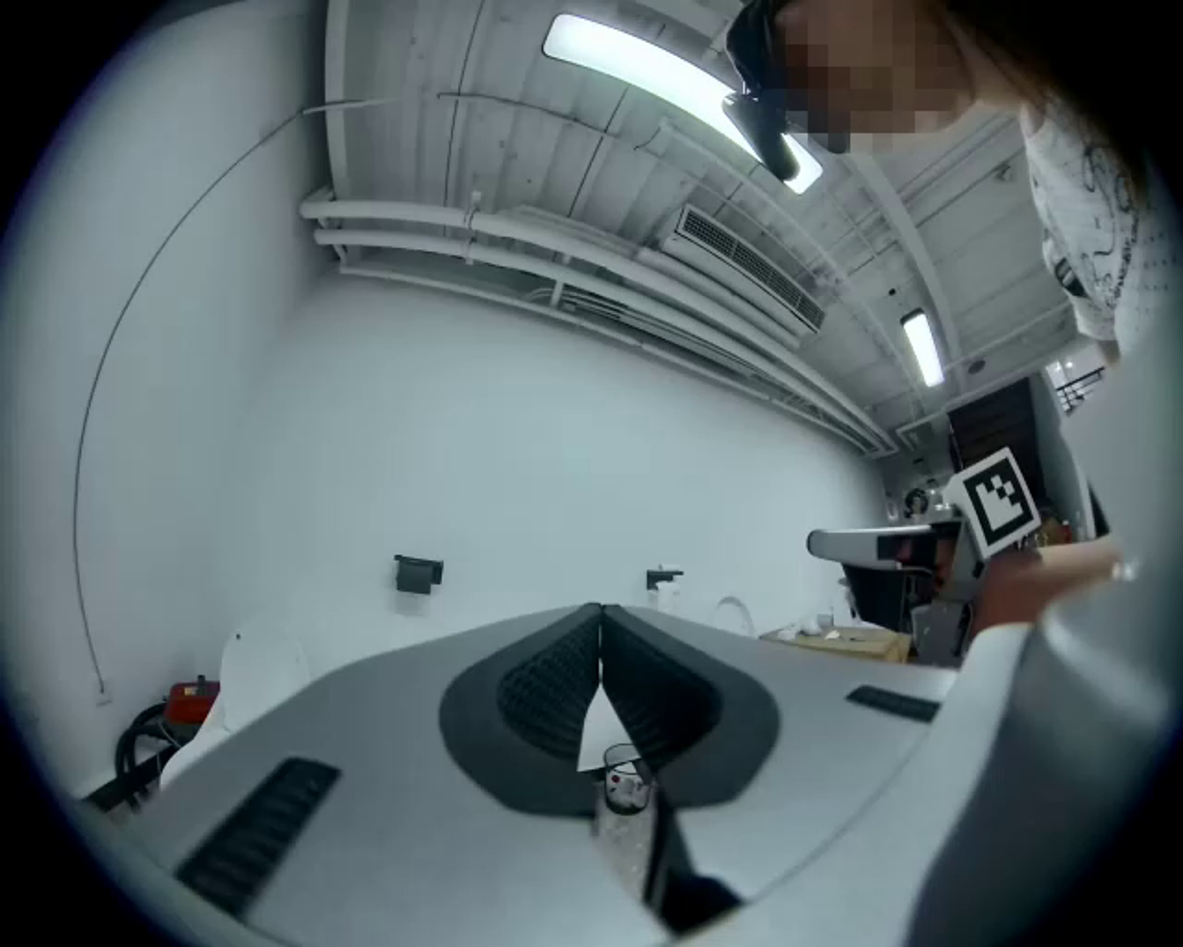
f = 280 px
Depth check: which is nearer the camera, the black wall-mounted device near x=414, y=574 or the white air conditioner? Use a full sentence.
Looking at the black wall-mounted device near x=414, y=574 and the white air conditioner, the camera sits closer to the black wall-mounted device.
